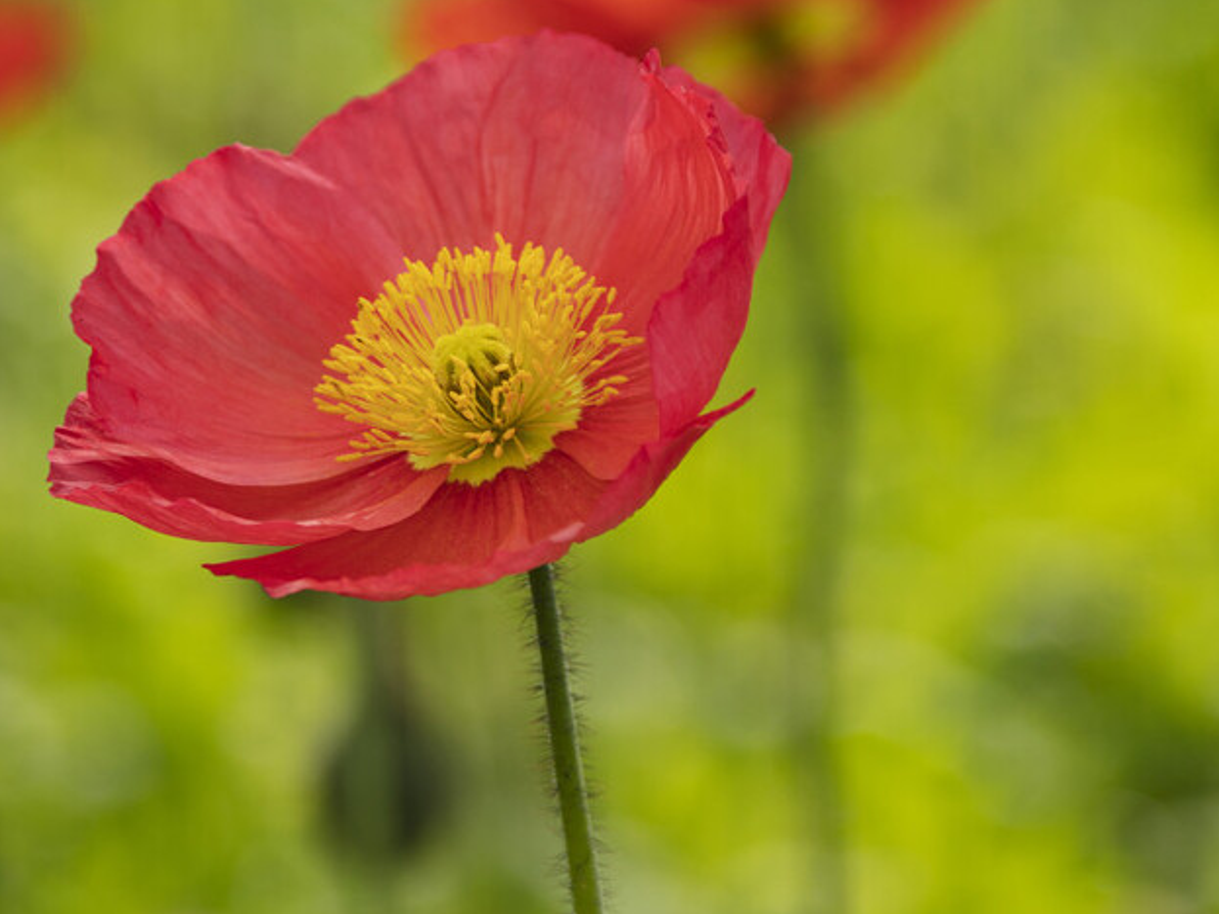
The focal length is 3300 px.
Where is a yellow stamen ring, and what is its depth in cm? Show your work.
Location: (476, 361)
Edge pixels: (317, 406), (619, 318)
Apparent span = sqrt((619 - 317)**2 + (406 - 318)**2) = 315 px
Physical span ~ 2.9 cm
Distance from the camera = focal length * physical span / apparent span = 3300 * 2.9 / 315 = 30.4 cm
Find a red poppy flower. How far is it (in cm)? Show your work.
Location: (423, 321)
Edge pixels: (51, 484), (783, 167)
Apparent span = sqrt((783 - 51)**2 + (484 - 167)**2) = 798 px
Physical span ~ 7.3 cm
Distance from the camera = focal length * physical span / apparent span = 3300 * 7.3 / 798 = 30.2 cm
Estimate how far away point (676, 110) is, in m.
0.287
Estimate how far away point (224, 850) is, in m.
0.587
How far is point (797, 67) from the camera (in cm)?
46.1
